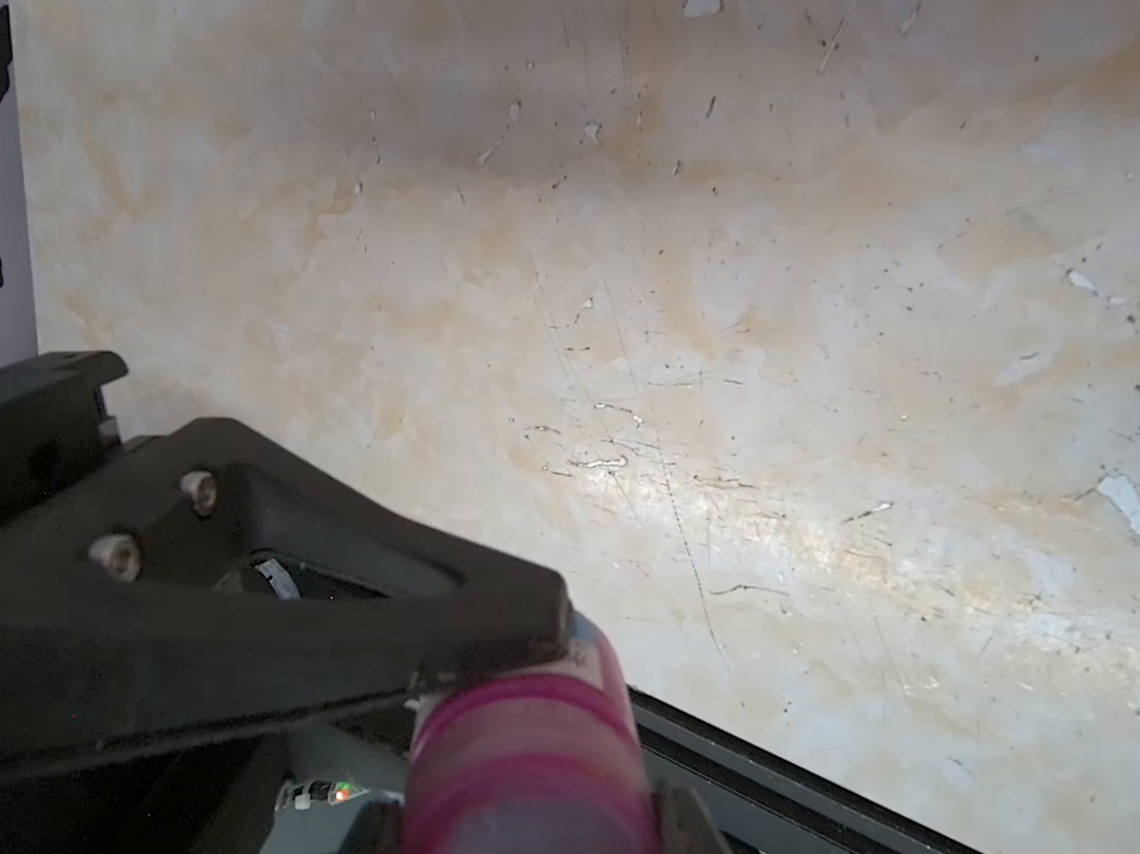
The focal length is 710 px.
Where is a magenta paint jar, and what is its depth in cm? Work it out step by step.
Pixel: (530, 842)
Opposite edges: (403, 834), (646, 783)
Size in pixels = √((646 - 403)² + (834 - 783)²) = 248 px
Actual size ≈ 3.1 cm
Distance from the camera = focal length × actual size / size in pixels = 710 × 3.1 / 248 = 8.9 cm
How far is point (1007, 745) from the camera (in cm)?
24.9
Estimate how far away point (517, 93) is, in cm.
28.9
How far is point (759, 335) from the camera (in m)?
0.262
